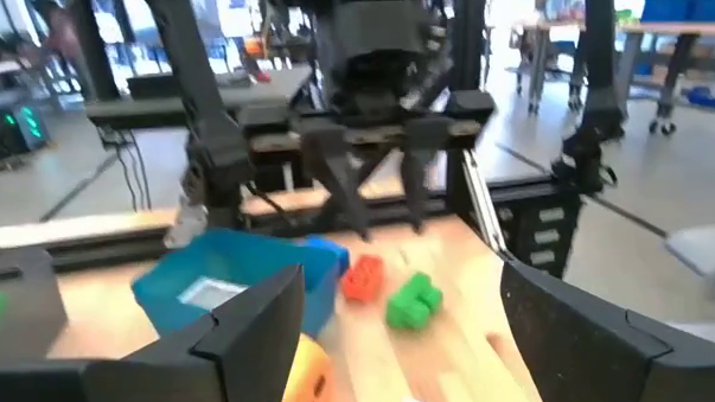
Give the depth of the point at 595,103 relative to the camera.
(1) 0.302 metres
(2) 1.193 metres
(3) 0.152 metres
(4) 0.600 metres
(4)
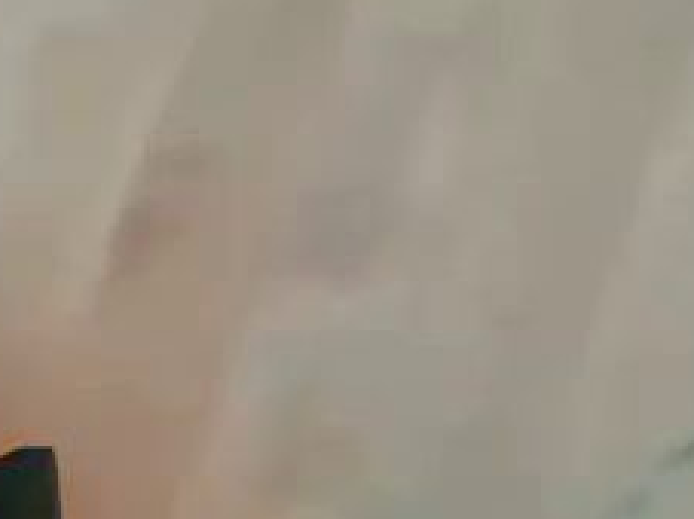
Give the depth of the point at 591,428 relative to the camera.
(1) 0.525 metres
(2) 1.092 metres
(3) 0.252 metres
(3)
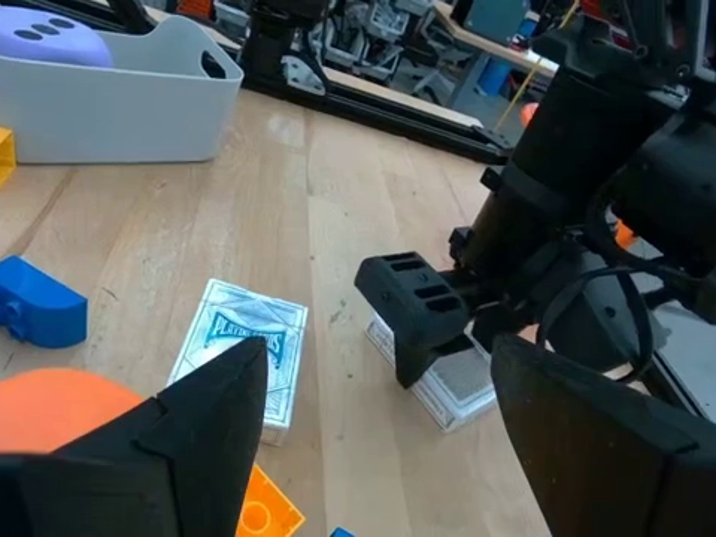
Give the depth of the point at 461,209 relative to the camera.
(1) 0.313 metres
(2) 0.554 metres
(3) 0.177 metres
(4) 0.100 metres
(2)
